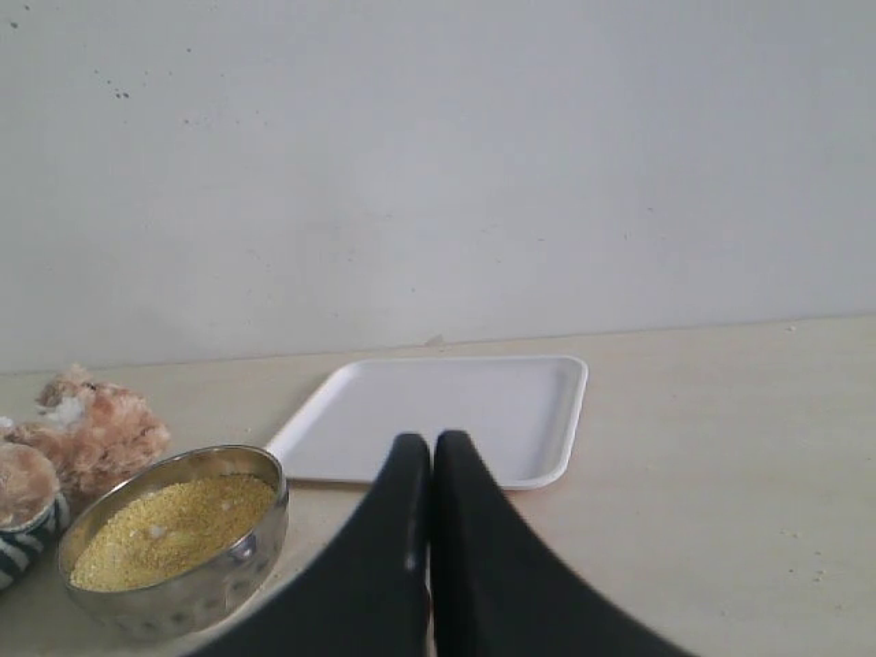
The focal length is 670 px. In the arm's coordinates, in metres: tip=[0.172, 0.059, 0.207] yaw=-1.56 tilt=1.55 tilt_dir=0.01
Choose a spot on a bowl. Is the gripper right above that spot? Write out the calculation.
Bowl: pixel (186, 602)
Where the gripper would land: below the picture
Offset right in the picture ~ -0.178 m
Offset up in the picture ~ 0.191 m
Picture right, in the arm's axes = (cos(yaw), sin(yaw)) = (cos(-1.56), sin(-1.56)) = (0.011, -1.000)
Picture up, in the arm's axes = (-sin(yaw), cos(yaw)) = (1.000, 0.011)
Move = offset right * picture right + offset up * picture up = -0.178 * (0.011, -1.000) + 0.191 * (1.000, 0.011) = (0.189, 0.180) m
Goal = tip + move = (0.172, 0.059) + (0.189, 0.180) = (0.361, 0.239) m
Distance to move = sqrt(0.189**2 + 0.180**2) = 0.261 m
Lined up (within 0.02 m)? 0.261 >= 0.02, so no
